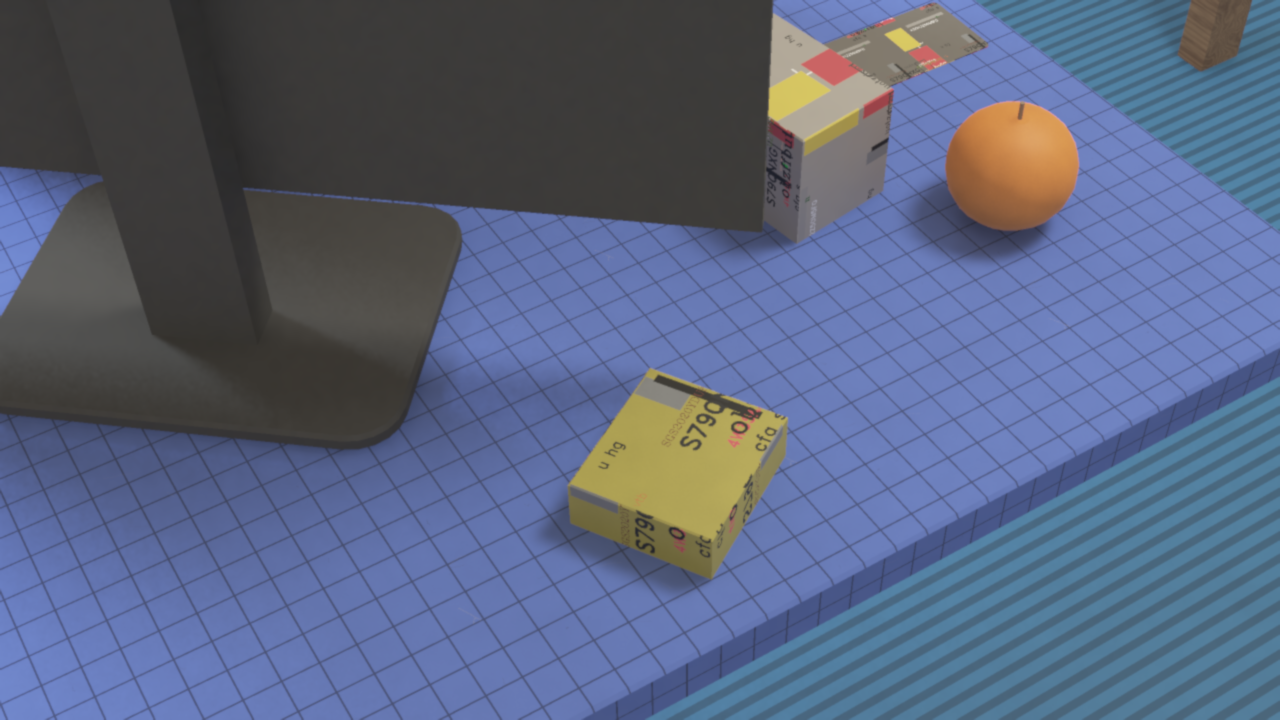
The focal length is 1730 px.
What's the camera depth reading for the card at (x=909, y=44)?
103.5cm
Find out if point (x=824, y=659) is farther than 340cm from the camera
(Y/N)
N
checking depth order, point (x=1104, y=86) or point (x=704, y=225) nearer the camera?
Point (x=704, y=225)
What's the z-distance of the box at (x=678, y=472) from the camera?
77.1cm
